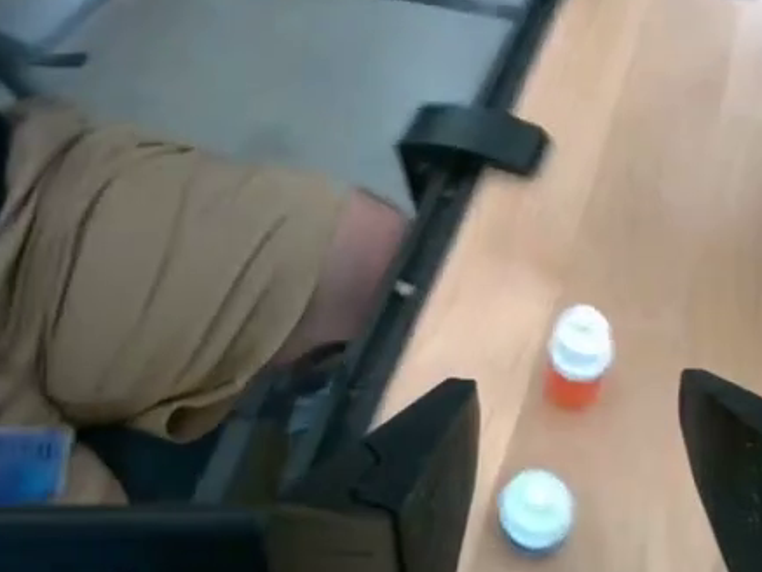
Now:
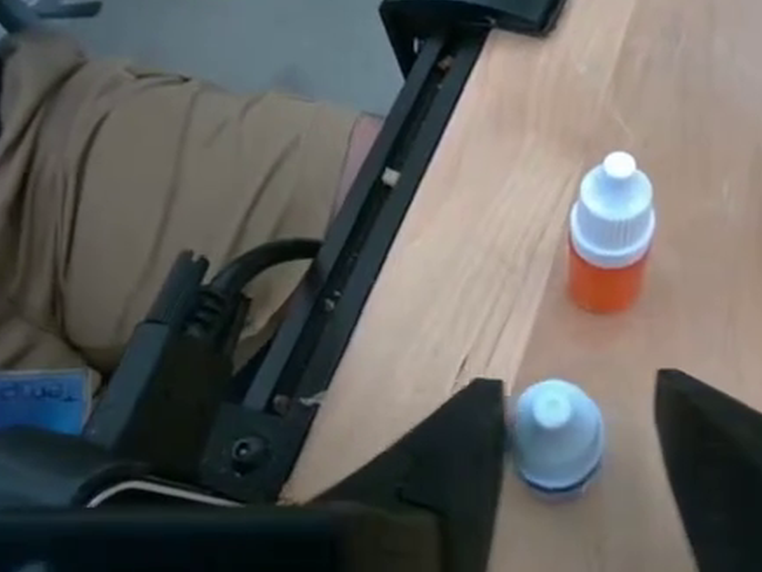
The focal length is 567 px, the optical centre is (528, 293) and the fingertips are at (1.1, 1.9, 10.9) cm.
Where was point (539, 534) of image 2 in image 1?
out of view
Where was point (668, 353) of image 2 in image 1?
[622, 448]
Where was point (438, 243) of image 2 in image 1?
[442, 349]
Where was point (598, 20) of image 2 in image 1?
[572, 169]
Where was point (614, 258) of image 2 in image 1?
[580, 374]
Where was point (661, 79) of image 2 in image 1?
[620, 222]
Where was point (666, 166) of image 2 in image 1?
[621, 295]
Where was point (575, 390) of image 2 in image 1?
[551, 477]
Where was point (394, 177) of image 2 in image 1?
[407, 289]
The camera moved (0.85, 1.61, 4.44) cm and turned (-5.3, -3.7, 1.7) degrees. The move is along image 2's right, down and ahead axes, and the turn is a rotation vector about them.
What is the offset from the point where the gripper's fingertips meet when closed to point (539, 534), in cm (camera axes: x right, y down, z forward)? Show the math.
Same point in image 1: out of view, so can't triangulate
Depth by eye ≈ 12.5 cm
Right of the camera = (x − centre x) × depth ÷ focal length = (539 − 528) × 12.5 ÷ 567 = 0.2 cm
Down from the camera = (y − centre y) × depth ÷ focal length = (534 − 293) × 12.5 ÷ 567 = 5.3 cm
From the fingertips = (right, down, depth) − fingertips = (0.2, 5.3, 12.5) − (1.1, 1.9, 10.9) = (-0.9, 3.4, 1.6) cm
Between the fingers? no
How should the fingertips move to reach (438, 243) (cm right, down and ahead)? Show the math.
Same point in image 1: (442, 349)
Lens distortion: small
Corrected for the turn = (442, 349) rotated by (5.3, 3.7, -1.7) degrees = (480, 298)
Disparity in y = 298 − 243 = 55 px
Pixels from centre = 298 − 293 = 5 px
Depth = (focal length × move down − pixels from centre × move ahead) ÷ disparity = (567 × 1.61 − 5 × 4.44) ÷ 55 = (912.87 − 22.2) ÷ 55 = 890.67 ÷ 55 = 16.2 cm
Right of the camera = (x − centre x) × depth ÷ focal length = (438 − 528) × 16.2 ÷ 567 = -2.6 cm
Down from the camera = (y − centre y) × depth ÷ focal length = (243 − 293) × 16.2 ÷ 567 = -1.4 cm
From the fingertips = (right, down, depth) − fingertips = (-2.6, -1.4, 16.2) − (1.1, 1.9, 10.9) = (-3.7, -3.3, 5.3) cm
Between the fingers? no
